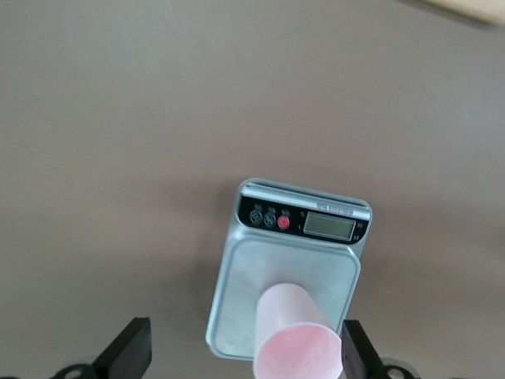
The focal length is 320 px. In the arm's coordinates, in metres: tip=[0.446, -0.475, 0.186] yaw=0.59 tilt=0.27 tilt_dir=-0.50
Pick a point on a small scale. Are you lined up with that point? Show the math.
Small scale: pixel (265, 266)
Spot straight below the gripper: (235, 212)
Offset right in the image ≈ 0.027 m
Offset up in the image ≈ -0.057 m
Image right, in the arm's axes = (cos(yaw), sin(yaw)) = (cos(0.59), sin(0.59)) = (0.831, 0.556)
Image up, in the arm's axes = (-sin(yaw), cos(yaw)) = (-0.556, 0.831)
Move = offset right × image right + offset up × image up = 0.027 × (0.831, 0.556) + (-0.057) × (-0.556, 0.831) = (0.054, -0.032) m
New position = tip + move = (0.446, -0.475) + (0.054, -0.032) = (0.500, -0.507) m
Distance to move = √(0.054² + (-0.032)²) = 0.063 m
Lined up (within 0.02 m)? 0.063 ≥ 0.02, so no
